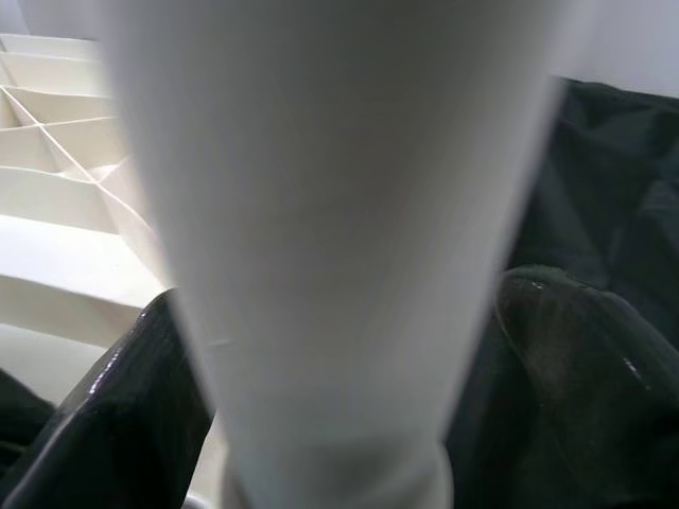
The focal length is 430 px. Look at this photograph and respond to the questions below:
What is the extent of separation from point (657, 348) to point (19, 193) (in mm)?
308

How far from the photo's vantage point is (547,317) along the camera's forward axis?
77 millimetres

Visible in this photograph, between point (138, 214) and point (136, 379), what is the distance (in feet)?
0.693

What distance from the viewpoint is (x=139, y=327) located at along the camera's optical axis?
0.066 m

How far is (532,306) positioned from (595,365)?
0.014 meters

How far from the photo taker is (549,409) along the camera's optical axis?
84 millimetres

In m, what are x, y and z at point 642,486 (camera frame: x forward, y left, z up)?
(0.059, -0.042, -0.033)

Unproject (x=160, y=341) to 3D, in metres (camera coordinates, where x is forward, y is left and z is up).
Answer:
(0.063, 0.026, -0.013)

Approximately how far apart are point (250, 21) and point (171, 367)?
0.059 meters

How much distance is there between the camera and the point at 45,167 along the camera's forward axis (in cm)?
27.5

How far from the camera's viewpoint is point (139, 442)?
2.59 inches

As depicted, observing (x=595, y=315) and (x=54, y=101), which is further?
(x=54, y=101)

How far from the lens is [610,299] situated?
70 millimetres

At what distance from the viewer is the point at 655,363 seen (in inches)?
2.40

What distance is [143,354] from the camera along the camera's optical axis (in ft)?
0.203

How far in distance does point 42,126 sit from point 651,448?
14.06 inches

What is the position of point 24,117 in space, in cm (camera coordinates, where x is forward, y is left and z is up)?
(31.6, 23.1, 9.9)

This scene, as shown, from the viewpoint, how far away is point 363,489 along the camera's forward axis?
0.064 meters

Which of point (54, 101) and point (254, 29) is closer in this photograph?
point (254, 29)

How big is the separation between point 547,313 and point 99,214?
25.6 cm
